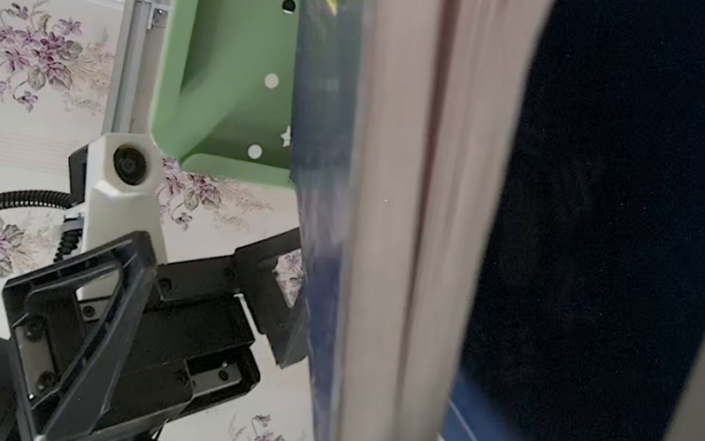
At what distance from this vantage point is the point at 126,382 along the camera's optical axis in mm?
287

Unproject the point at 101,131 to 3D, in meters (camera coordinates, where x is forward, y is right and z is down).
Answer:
(0.737, -0.311, -0.108)

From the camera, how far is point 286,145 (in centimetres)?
25.9

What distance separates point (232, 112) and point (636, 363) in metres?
0.19

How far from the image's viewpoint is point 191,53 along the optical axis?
22.9 cm

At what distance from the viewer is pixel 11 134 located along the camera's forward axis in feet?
2.34

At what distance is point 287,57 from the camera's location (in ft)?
0.80

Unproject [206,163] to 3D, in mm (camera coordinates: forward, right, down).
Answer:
(242, -59, -23)

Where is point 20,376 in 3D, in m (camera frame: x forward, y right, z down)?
(0.257, -0.136, 0.058)

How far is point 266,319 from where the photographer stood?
34.3 cm

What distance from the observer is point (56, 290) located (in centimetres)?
26.3

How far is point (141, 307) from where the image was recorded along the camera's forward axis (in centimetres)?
23.8

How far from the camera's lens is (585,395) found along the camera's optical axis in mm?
102
